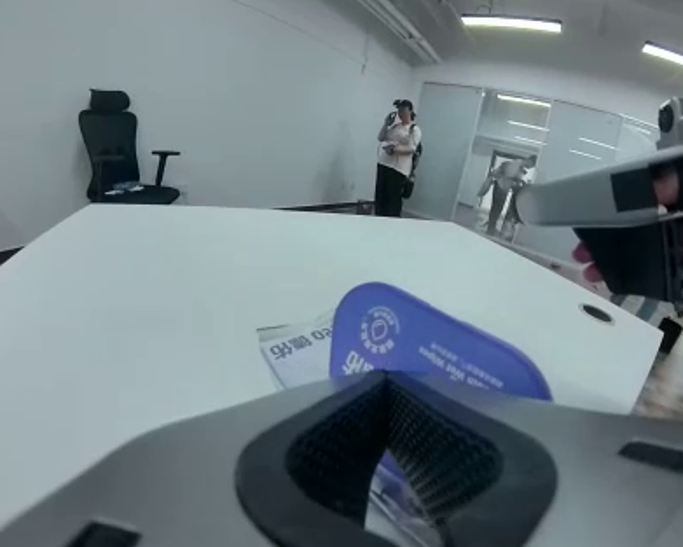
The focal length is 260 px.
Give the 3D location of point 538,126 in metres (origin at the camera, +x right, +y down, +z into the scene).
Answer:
(2.867, -2.154, 2.851)

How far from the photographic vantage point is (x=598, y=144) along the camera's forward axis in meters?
2.346

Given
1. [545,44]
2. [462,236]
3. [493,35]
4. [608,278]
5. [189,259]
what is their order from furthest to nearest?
[493,35] > [545,44] > [462,236] > [189,259] > [608,278]

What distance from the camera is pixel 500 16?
71.48 inches

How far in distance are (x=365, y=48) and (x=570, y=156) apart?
3.300m

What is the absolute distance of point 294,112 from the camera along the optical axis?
8.506 ft

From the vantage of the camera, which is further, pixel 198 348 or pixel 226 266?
pixel 226 266

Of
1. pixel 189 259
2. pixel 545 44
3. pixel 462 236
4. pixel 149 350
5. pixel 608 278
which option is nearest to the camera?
pixel 608 278

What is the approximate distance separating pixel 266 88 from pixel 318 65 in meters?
0.765

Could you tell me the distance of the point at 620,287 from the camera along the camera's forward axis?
110 mm

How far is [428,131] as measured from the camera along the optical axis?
12.863 feet

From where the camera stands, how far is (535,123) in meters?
2.867

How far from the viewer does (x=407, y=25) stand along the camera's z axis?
2405 mm

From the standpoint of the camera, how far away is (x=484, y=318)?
0.281 metres

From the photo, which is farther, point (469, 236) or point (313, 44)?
point (313, 44)

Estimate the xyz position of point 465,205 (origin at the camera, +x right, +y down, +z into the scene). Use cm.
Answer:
(205.7, -113.0, 397.3)

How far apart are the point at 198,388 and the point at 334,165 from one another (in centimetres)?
359.8

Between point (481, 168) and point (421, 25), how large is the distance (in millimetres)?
2553

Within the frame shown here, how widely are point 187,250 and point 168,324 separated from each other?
0.156 m

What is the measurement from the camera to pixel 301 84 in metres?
2.475

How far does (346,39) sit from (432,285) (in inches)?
142.55

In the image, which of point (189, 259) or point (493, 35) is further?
point (493, 35)

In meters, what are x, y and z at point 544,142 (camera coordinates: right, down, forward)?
(2.916, -1.894, 2.854)
